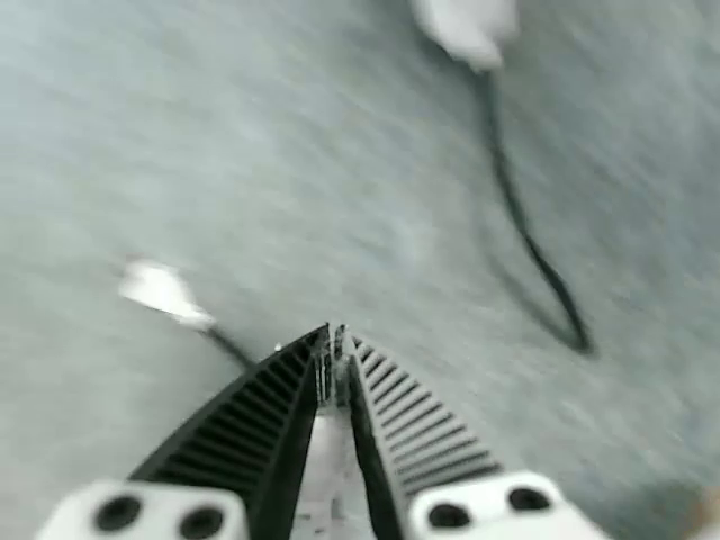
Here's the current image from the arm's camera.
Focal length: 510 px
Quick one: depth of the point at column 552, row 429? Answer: Roughly 0.220 metres.
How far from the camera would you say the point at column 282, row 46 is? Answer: About 0.224 metres from the camera.
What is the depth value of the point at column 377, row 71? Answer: Close to 0.211 metres.
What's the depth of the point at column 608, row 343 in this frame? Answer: I'd say 0.205 metres.
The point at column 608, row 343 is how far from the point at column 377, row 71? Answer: Around 0.145 metres.
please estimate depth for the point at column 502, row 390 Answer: Looks like 0.224 metres.
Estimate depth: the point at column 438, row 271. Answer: Looks like 0.222 metres.
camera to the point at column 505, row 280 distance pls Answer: 0.214 metres.
